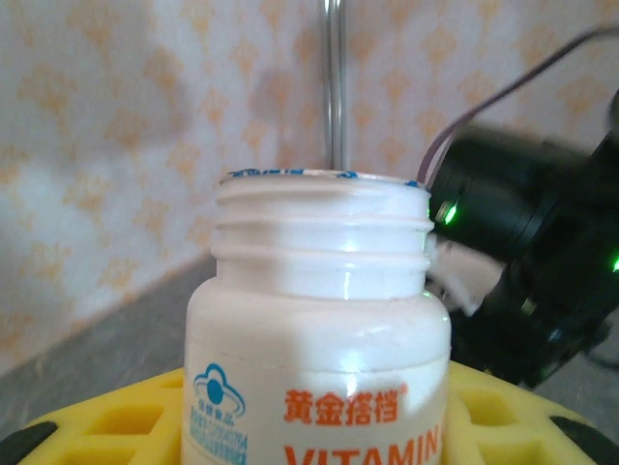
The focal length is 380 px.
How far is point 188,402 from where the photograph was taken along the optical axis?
62 mm

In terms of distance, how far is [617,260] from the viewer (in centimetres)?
18.5

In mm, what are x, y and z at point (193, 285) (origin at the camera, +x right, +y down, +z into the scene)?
(-164, 77, 564)

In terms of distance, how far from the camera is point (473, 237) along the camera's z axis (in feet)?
0.678

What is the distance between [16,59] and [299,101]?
442mm

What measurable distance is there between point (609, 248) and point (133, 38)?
51.7 cm

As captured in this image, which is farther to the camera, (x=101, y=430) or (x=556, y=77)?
(x=556, y=77)

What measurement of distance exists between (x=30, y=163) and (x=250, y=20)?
0.370 m

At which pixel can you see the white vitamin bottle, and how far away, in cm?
(319, 320), 5.4 cm

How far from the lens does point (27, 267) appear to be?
17.58 inches

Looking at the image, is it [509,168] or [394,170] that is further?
[394,170]

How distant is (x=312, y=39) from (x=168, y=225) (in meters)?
0.424

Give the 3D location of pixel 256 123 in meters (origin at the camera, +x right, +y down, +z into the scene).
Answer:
(-0.083, -0.189, 0.654)

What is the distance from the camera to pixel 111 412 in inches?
2.63

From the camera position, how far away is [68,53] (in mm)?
416

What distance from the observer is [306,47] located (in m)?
0.688

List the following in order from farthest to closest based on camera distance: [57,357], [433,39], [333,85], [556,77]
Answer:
[333,85] > [433,39] > [556,77] > [57,357]

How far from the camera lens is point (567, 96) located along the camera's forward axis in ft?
1.727
